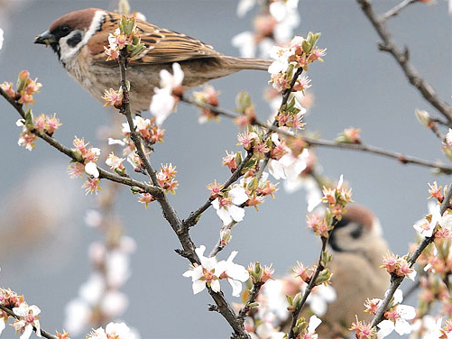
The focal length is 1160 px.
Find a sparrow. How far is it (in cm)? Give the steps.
Pixel: (144, 66)
Edge pixels: (34, 41), (265, 69)
Size in pixels = √((265 − 34)² + (69 − 41)²) = 233 px
Physical size ≈ 12.8 cm
Depth = focal length × physical size ÷ size in pixels = 1160 × 12.8 ÷ 233 = 63.7 cm
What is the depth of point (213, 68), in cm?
63.4
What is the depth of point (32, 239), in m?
0.444
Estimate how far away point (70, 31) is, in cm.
66.1
